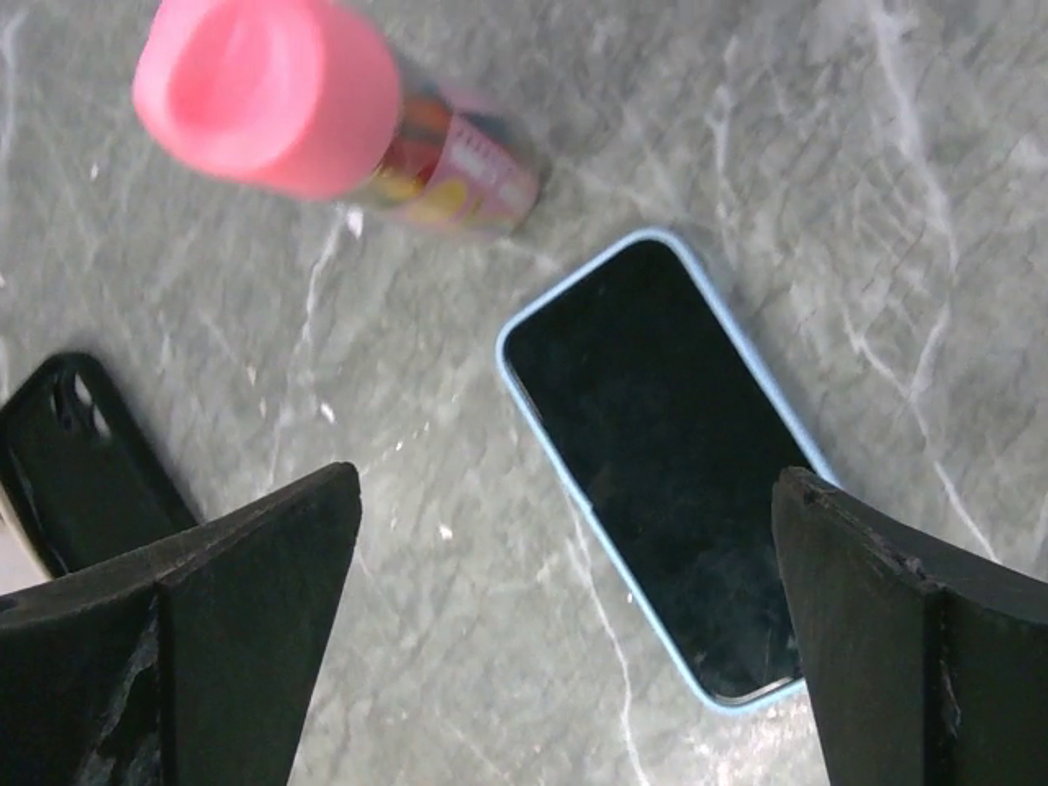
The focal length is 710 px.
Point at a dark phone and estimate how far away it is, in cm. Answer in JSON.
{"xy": [81, 474], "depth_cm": 31.5}
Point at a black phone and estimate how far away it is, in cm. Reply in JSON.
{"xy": [634, 372], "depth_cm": 23.2}
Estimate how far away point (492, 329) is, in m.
0.257
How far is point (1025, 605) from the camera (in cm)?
7.2
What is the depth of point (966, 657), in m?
0.071
